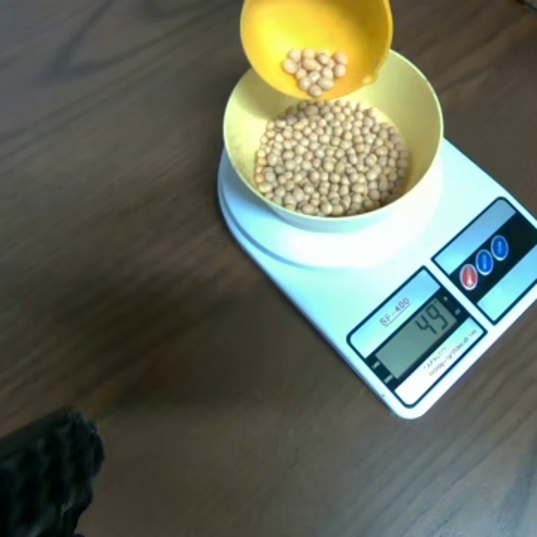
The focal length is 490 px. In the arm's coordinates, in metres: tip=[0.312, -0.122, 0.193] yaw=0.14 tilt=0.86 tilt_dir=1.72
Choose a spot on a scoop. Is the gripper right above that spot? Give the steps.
Scoop: pixel (321, 24)
Spot straight below the gripper: (330, 464)
Gap right in the image ≈ -0.004 m
Gap up in the image ≈ 0.182 m
Image right, in the arm's axes = (cos(yaw), sin(yaw)) = (cos(0.14), sin(0.14)) = (0.990, 0.140)
Image up, in the arm's axes = (-sin(yaw), cos(yaw)) = (-0.140, 0.990)
Move = gap right × image right + gap up × image up = -0.004 × (0.990, 0.140) + 0.182 × (-0.140, 0.990) = (-0.029, 0.180) m
Goal = tip + move = (0.312, -0.122) + (-0.029, 0.180) = (0.283, 0.058) m
Length of the move = √((-0.029)² + 0.180²) = 0.182 m
Lined up (within 0.02 m)? 0.182 ≥ 0.02, so no
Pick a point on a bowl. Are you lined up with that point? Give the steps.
Bowl: pixel (402, 96)
Spot straight below the gripper: (330, 464)
Gap right in the image ≈ 0.043 m
Gap up in the image ≈ 0.203 m
Image right, in the arm's axes = (cos(yaw), sin(yaw)) = (cos(0.14), sin(0.14)) = (0.990, 0.140)
Image up, in the arm's axes = (-sin(yaw), cos(yaw)) = (-0.140, 0.990)
Move = gap right × image right + gap up × image up = 0.043 × (0.990, 0.140) + 0.203 × (-0.140, 0.990) = (0.014, 0.207) m
Goal = tip + move = (0.312, -0.122) + (0.014, 0.207) = (0.326, 0.085) m
Length of the move = √(0.014² + 0.207²) = 0.207 m
Lined up (within 0.02 m)? 0.207 ≥ 0.02, so no
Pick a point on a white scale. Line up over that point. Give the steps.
White scale: pixel (410, 288)
Spot straight below the gripper: (330, 464)
Gap right in the image ≈ 0.048 m
Gap up in the image ≈ 0.098 m
Image right, in the arm's axes = (cos(yaw), sin(yaw)) = (cos(0.14), sin(0.14)) = (0.990, 0.140)
Image up, in the arm's axes = (-sin(yaw), cos(yaw)) = (-0.140, 0.990)
Move = gap right × image right + gap up × image up = 0.048 × (0.990, 0.140) + 0.098 × (-0.140, 0.990) = (0.034, 0.104) m
Goal = tip + move = (0.312, -0.122) + (0.034, 0.104) = (0.346, -0.018) m
Length of the move = √(0.034² + 0.104²) = 0.109 m
Lined up before the move (within 0.02 m)? 0.109 ≥ 0.02, so no
